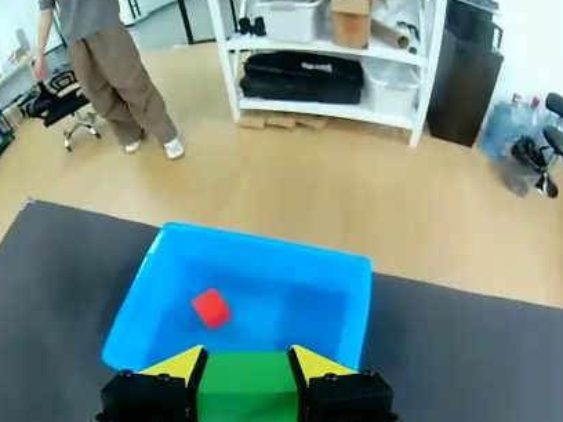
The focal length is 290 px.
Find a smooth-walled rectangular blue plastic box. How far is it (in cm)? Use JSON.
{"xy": [290, 295], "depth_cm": 32.6}
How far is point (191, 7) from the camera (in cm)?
237.0
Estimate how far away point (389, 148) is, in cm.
145.7
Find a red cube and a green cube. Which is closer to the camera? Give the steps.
Red cube: at (210, 306), depth ≈ 29.9 cm
Green cube: at (247, 396), depth ≈ 8.4 cm
Compare the depths: 8.4 < 29.9
Answer: green cube
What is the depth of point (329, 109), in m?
1.477
